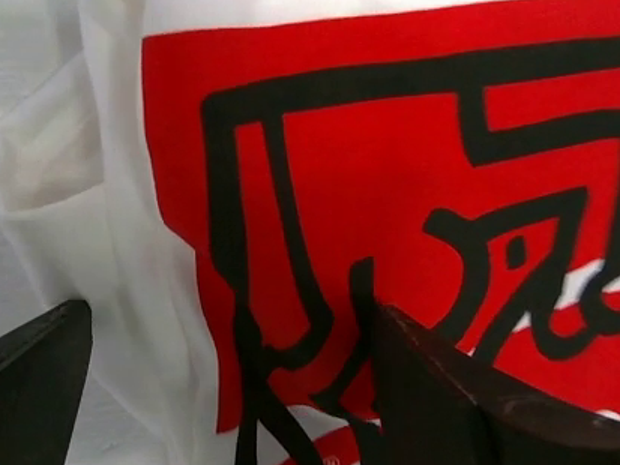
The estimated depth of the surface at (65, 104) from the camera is 4.9 inches.
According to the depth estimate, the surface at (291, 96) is 5.1 inches from the camera.
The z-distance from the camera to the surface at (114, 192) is 5.1 inches.
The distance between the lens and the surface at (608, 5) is 6.0 inches.
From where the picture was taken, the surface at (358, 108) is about 5.3 inches away.
